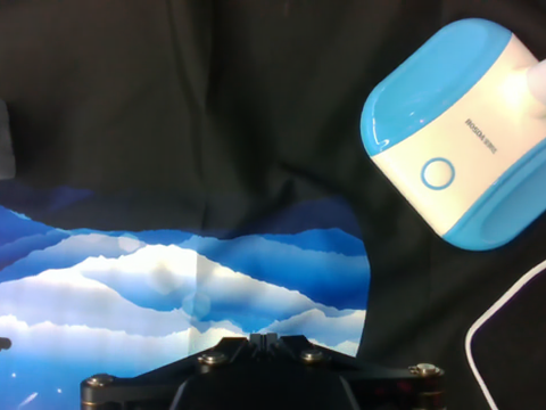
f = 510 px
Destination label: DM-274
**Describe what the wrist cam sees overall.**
A blue and white device with rounded ends sits at the upper right on dark fabric, with a white cord below it. At the lower left is a glossy sheet printed in blue and white layers. The black gripper shows at the bottom edge.

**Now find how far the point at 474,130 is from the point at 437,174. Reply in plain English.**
The point at 437,174 and the point at 474,130 are 0.046 m apart.

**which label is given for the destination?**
DM-274

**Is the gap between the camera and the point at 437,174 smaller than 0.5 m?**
Yes

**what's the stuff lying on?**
Dark, wrinkled fabric

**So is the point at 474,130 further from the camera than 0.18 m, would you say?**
Yes

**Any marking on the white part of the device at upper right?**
It has a blue ring outline and a line of small dark lettering.

